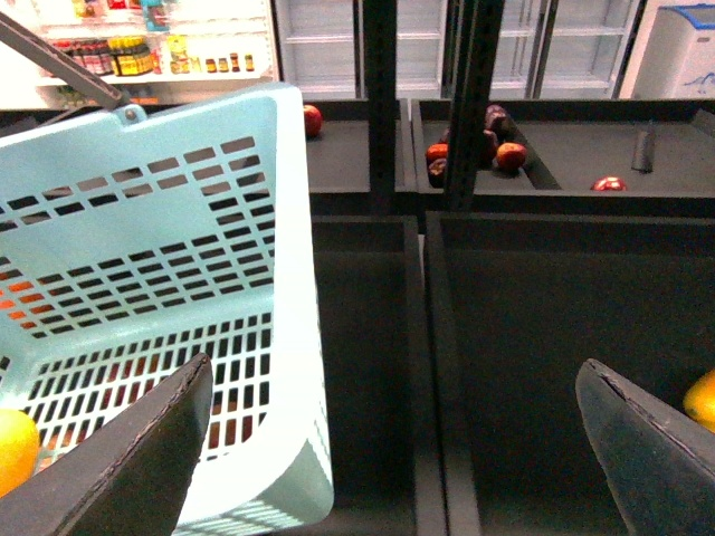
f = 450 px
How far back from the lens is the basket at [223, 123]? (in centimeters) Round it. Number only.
32
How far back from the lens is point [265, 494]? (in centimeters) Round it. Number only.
14
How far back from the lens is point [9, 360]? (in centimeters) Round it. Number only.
39
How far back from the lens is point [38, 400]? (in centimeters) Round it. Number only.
38
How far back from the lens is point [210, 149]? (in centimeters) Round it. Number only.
34
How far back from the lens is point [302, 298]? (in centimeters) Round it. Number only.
18
